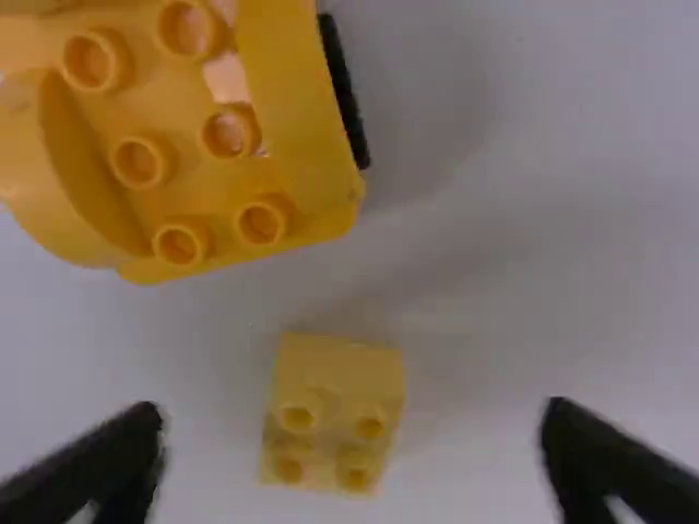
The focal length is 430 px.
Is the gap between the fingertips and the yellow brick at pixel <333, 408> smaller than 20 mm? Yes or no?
Yes
